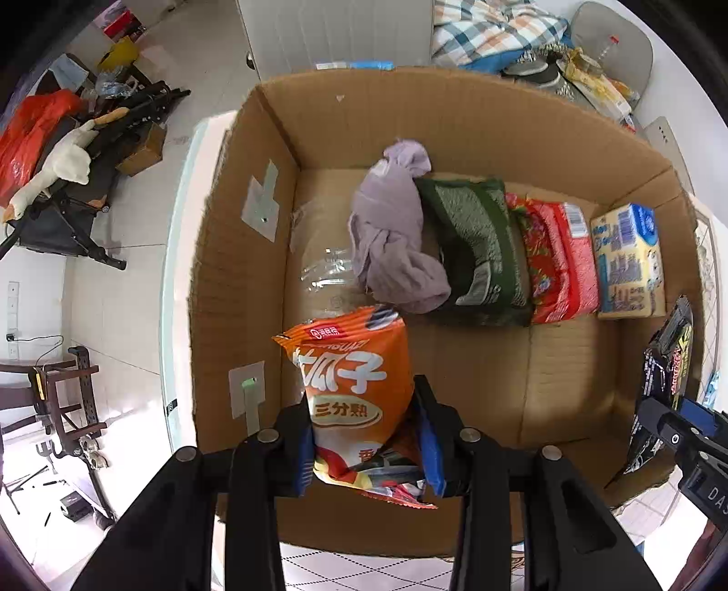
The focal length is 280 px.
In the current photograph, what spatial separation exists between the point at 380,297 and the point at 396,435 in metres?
0.09

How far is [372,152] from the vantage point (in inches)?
7.33

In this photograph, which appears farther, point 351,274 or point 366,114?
point 351,274

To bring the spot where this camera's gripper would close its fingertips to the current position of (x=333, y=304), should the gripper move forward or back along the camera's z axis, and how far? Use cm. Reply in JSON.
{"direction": "forward", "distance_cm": 7.5}

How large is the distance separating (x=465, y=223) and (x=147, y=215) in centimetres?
144.9

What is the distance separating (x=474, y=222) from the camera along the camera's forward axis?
0.533 feet

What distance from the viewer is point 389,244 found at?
0.16m

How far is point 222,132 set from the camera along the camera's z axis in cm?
22.5

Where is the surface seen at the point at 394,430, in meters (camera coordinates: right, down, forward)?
(0.010, 0.044, 0.095)

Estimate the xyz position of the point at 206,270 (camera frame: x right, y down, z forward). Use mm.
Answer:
(-75, -18, 115)

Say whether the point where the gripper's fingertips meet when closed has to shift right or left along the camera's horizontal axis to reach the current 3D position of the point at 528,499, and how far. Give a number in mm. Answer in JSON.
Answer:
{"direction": "right", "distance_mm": 48}

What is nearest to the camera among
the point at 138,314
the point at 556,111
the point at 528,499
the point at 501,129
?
the point at 528,499

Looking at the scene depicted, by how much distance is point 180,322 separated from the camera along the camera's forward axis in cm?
22.3

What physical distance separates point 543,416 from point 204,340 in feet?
0.83

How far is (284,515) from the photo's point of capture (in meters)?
0.12

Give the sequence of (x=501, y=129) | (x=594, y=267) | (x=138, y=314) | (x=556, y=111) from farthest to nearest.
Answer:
(x=138, y=314) > (x=594, y=267) > (x=501, y=129) > (x=556, y=111)

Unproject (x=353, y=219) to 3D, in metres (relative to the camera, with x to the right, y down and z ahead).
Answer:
(-0.008, -0.059, 0.175)

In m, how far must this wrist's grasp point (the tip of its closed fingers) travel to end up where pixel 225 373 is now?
0.07

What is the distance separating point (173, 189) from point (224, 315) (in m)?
1.31

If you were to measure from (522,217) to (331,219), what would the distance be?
151 millimetres

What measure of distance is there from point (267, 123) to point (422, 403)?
0.18 meters

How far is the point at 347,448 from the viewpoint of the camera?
8.8cm

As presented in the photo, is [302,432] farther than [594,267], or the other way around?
[594,267]

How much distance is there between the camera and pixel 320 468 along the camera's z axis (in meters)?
0.09

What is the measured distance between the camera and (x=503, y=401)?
195 mm

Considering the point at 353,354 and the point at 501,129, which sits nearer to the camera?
the point at 353,354

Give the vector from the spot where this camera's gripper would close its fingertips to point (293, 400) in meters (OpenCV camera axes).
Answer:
(-0.056, 0.035, 0.073)
